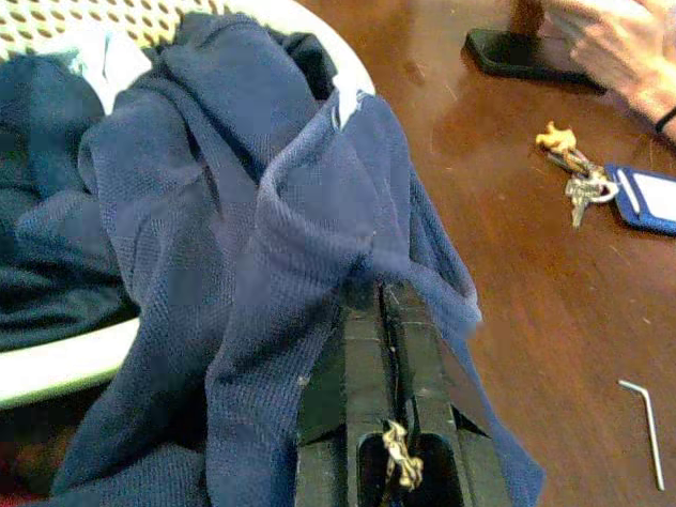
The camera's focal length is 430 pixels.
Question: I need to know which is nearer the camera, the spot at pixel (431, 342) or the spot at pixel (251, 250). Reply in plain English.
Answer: Of the spot at pixel (431, 342) and the spot at pixel (251, 250), the shallower in depth is the spot at pixel (431, 342).

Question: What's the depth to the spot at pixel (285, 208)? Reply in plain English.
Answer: Seen from the camera, the spot at pixel (285, 208) lies at a depth of 99 millimeters.

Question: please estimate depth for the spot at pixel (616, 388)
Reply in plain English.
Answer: In this image, the depth of the spot at pixel (616, 388) is roughly 221 millimeters.

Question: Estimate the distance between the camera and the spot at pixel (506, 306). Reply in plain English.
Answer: The distance between the lens and the spot at pixel (506, 306) is 243 millimeters.

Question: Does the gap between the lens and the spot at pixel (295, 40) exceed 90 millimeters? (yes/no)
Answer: yes

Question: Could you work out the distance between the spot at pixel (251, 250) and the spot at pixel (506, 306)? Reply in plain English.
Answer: The vector from the spot at pixel (251, 250) to the spot at pixel (506, 306) has a length of 185 millimeters.

